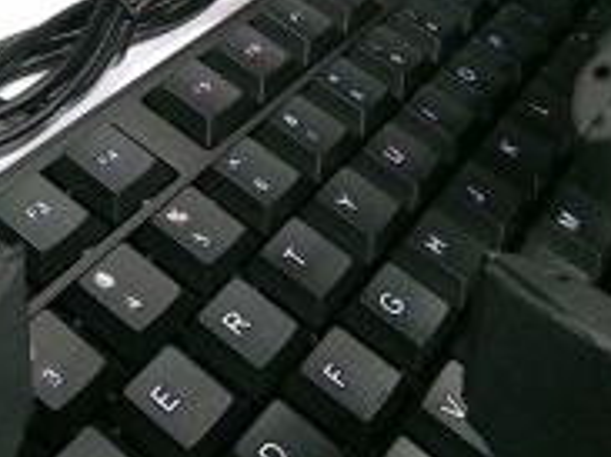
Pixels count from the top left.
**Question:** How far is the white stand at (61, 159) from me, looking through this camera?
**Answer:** I don't see any white stand in this image.

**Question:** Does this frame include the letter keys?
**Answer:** yes

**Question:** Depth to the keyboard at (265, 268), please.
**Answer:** About 135 millimeters from the camera.

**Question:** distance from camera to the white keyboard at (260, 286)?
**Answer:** I don't see the white keyboard anywhere in the frame.

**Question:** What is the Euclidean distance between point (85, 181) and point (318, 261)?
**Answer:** Best guess: 47 millimeters.

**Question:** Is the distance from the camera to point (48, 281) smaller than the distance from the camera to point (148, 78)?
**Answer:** yes

